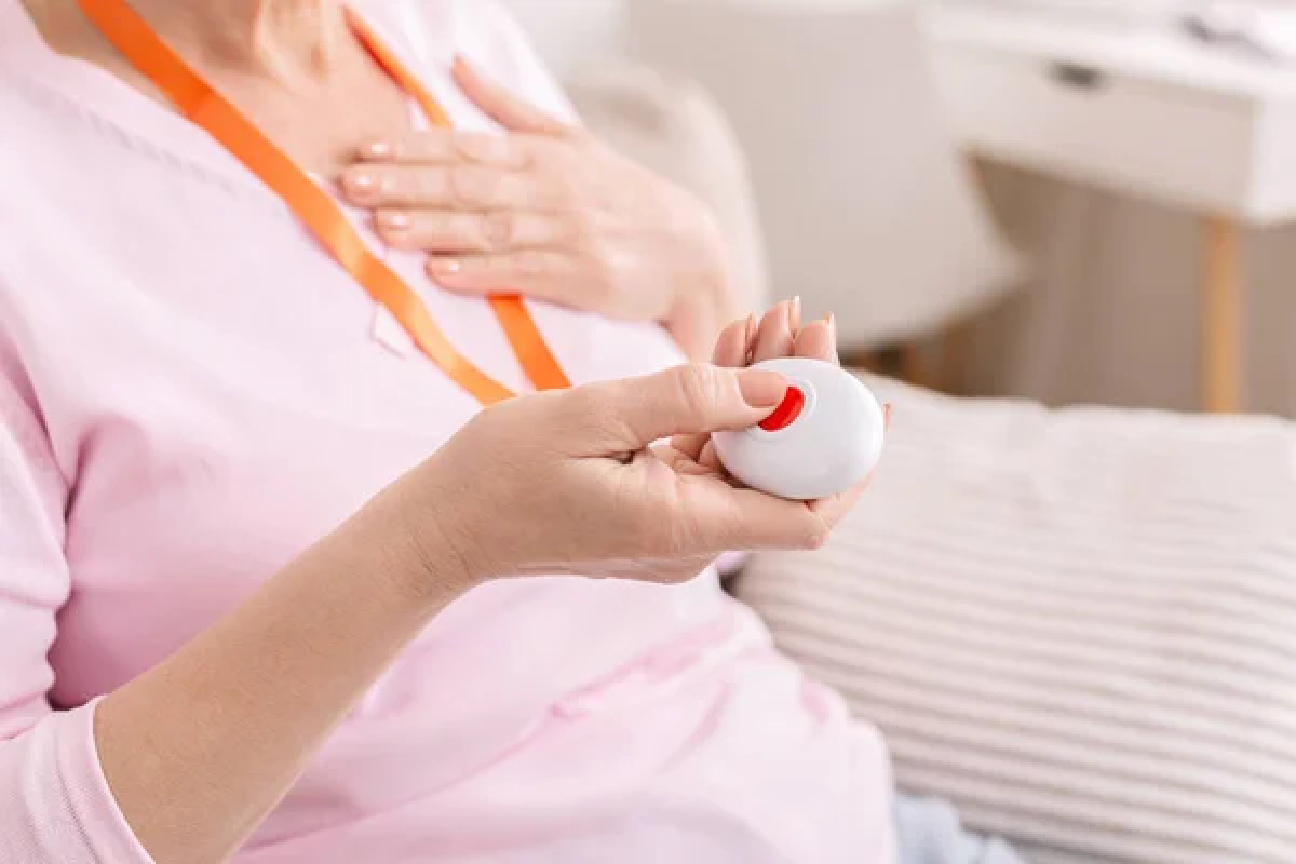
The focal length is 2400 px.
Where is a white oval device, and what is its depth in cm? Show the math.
Location: (808, 435)
Opposite edges: (735, 476), (875, 398)
Size in pixels = √((875 − 735)² + (476 − 398)²) = 160 px
Real size ≈ 5.7 cm
Depth = focal length × real size / size in pixels = 2400 × 5.7 / 160 = 85.5 cm
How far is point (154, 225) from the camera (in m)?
0.98
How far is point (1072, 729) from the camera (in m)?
1.16
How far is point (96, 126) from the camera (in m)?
0.98
